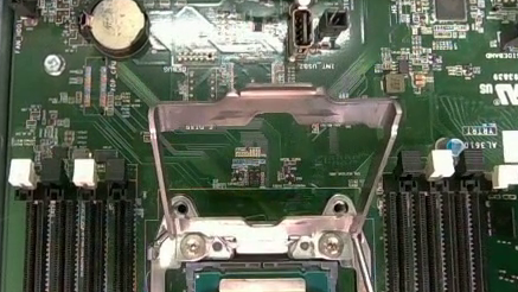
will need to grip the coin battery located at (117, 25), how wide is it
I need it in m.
0.024 m
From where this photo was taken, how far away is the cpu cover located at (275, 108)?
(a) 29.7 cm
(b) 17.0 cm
(b)
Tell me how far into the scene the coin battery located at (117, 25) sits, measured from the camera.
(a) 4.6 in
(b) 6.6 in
(b)
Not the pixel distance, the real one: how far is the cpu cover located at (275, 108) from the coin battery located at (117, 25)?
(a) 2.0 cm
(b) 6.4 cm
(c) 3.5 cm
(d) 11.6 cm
(b)
